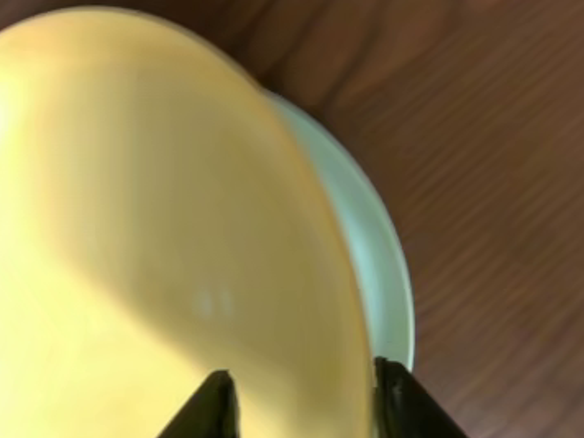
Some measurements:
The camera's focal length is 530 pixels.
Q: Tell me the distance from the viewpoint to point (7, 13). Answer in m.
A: Depth: 0.219 m.
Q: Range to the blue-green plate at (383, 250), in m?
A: About 0.202 m.
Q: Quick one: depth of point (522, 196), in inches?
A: The camera is 8.4 in from point (522, 196).
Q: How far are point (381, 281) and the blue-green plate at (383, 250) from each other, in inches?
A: Around 0.5 in, point to point.
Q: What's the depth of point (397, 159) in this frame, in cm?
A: Point (397, 159) sits about 21.5 cm away.
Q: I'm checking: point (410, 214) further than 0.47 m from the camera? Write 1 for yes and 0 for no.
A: 0
